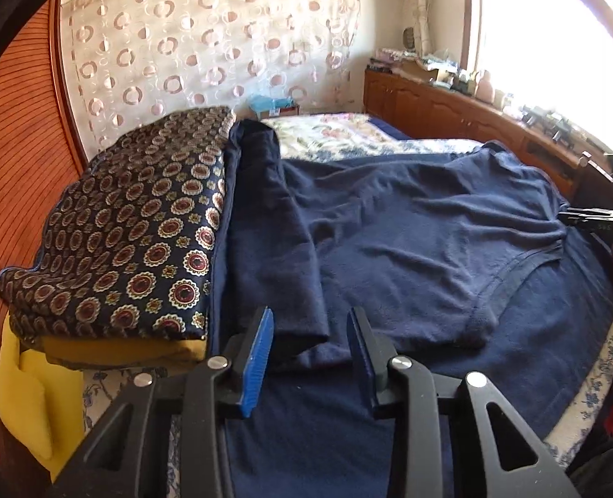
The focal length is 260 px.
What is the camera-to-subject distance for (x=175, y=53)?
1213 mm

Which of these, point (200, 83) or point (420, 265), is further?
point (200, 83)

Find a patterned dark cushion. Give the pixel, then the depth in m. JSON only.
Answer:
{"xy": [139, 239], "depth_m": 0.127}

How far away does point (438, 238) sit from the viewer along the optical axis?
210mm

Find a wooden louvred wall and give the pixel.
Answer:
[19, 147]

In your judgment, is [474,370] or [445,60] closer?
[474,370]

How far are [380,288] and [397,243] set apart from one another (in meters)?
0.052

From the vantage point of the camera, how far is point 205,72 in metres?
1.407

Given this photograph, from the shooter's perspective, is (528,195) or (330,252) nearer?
(330,252)

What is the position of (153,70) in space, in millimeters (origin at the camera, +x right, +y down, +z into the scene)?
(-1088, -1250, 1222)

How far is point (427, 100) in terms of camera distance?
1.357 m

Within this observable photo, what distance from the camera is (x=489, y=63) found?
1.104m

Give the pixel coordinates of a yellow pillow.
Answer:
(27,393)

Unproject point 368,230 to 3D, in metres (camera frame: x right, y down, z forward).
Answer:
(0.053, -0.016, 0.217)

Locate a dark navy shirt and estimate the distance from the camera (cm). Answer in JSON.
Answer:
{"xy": [418, 239], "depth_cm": 21.0}

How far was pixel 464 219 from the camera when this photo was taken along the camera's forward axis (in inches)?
8.97

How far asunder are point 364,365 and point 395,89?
206.3cm

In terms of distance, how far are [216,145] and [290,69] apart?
190.0 cm

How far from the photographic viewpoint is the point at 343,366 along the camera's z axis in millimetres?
135

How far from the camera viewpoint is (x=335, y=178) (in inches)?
10.87

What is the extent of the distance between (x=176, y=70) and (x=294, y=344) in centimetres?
198.3
